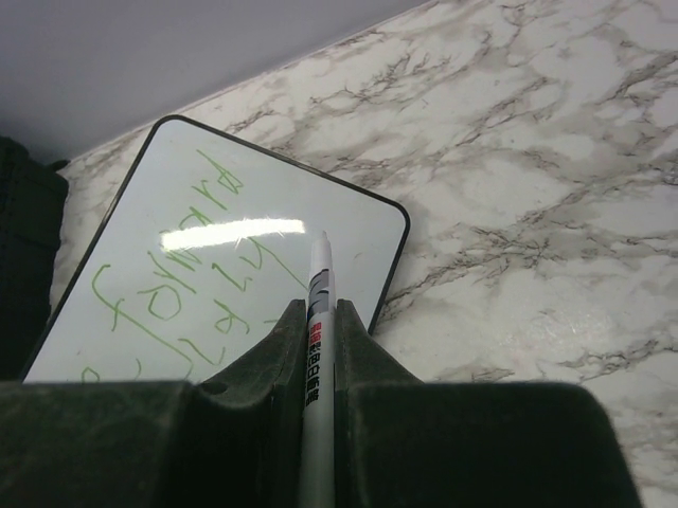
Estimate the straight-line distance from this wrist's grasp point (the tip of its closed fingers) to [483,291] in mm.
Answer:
321

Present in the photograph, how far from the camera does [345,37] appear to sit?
0.616 meters

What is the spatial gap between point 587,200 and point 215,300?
15.54 inches

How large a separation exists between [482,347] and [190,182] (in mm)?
351

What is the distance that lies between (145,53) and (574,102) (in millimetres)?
576

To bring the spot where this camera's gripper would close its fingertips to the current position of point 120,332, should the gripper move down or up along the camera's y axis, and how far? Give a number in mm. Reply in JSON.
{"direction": "down", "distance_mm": 58}

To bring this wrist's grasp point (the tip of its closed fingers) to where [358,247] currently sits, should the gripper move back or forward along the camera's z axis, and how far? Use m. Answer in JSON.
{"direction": "forward", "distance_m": 0.306}

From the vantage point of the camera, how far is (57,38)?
55.7 cm

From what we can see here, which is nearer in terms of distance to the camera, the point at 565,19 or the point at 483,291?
the point at 483,291

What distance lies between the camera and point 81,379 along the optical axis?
404mm

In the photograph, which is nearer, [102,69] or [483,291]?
[483,291]

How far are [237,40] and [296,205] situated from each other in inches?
12.42

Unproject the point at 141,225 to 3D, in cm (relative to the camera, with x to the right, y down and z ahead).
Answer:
(-21.1, -3.2, 43.6)

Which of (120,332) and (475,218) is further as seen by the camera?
(475,218)

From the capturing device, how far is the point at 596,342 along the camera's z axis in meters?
0.379

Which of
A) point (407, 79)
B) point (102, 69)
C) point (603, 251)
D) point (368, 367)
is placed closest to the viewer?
point (368, 367)

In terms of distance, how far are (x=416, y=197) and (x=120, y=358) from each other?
1.189 ft

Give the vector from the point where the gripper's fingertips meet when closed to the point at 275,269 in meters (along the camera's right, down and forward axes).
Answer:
(-0.064, -0.006, 0.294)

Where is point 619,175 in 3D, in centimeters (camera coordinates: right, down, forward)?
(28.1, -8.2, 41.6)

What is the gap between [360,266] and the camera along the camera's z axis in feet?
1.482

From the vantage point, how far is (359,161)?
0.537 meters

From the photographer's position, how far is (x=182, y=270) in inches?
17.02

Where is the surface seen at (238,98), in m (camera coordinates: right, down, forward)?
(-0.164, -0.250, 0.658)

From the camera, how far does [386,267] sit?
449 millimetres

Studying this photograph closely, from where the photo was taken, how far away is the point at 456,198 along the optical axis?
1.552ft

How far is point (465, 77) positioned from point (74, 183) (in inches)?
27.14

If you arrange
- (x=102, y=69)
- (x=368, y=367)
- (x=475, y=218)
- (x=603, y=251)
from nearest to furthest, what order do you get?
1. (x=368, y=367)
2. (x=603, y=251)
3. (x=475, y=218)
4. (x=102, y=69)
